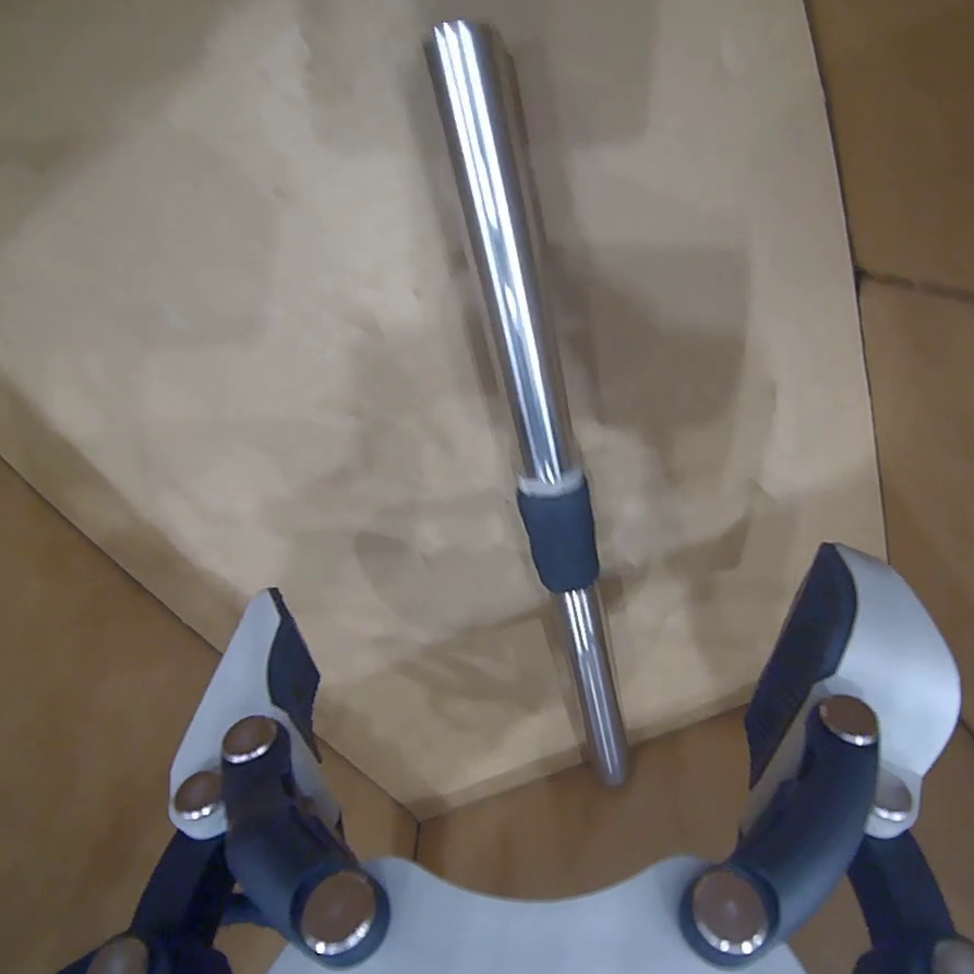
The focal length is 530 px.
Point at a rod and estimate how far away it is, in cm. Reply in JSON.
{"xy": [472, 72], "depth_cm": 8.8}
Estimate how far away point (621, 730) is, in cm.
19.3
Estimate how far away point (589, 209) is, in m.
0.114
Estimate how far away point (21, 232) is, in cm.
10.5
